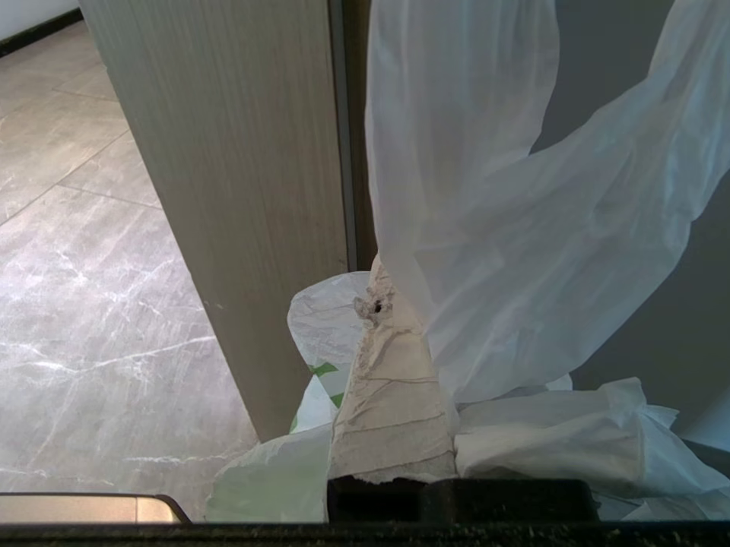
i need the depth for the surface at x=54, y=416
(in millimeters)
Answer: 844 mm
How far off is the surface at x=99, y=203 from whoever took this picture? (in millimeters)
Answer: 1250 mm
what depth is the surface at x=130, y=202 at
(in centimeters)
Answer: 125.3 cm
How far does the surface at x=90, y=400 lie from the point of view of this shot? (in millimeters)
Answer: 862 mm
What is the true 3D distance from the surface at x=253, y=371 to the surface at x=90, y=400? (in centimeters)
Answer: 42.0 cm
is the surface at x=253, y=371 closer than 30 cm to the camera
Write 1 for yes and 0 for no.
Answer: 0
